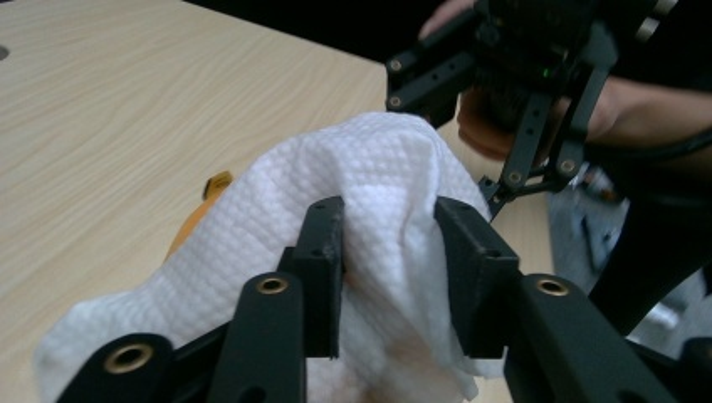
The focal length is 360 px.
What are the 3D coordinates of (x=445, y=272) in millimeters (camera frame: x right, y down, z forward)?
(23, 18, 89)

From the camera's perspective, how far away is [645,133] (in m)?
0.27

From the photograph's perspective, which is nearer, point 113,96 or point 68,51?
point 113,96

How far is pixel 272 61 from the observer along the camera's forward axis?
41.6 centimetres

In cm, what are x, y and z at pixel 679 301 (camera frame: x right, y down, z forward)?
(106.9, 33.1, 118.7)

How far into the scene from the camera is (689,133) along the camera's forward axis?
10.55 inches

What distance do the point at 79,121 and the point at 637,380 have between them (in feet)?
1.16

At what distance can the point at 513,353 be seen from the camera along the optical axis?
0.07 metres

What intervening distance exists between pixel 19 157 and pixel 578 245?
148.6 centimetres

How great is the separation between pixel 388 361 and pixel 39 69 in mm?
398

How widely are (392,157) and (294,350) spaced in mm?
65

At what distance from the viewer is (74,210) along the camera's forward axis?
0.22 meters

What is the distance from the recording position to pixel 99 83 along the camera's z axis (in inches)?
12.65

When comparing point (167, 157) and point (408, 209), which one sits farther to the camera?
point (167, 157)

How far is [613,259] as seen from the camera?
0.40m

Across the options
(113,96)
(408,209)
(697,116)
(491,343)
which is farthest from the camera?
(113,96)

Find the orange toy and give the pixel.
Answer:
[197,224]

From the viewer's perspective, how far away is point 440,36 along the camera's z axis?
185 mm

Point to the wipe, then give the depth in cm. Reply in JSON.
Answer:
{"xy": [370, 160], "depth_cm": 10.5}
